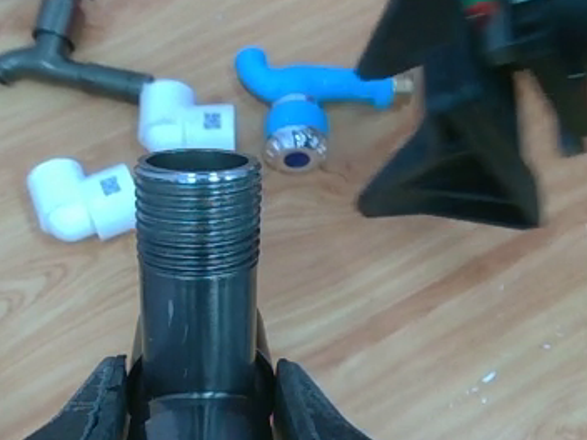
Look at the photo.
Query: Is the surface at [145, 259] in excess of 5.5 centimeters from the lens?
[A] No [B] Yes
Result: B
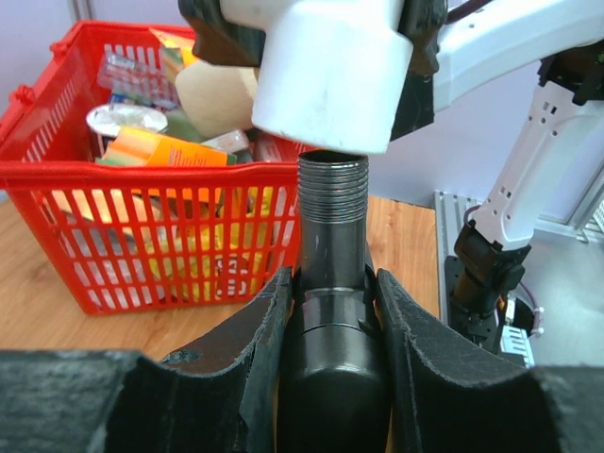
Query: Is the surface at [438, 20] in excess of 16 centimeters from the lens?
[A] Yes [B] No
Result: B
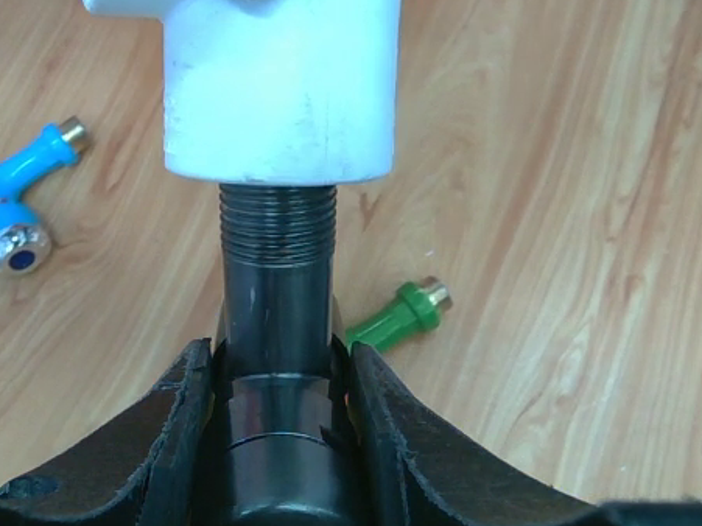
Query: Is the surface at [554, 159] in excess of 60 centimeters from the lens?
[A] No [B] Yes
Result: A
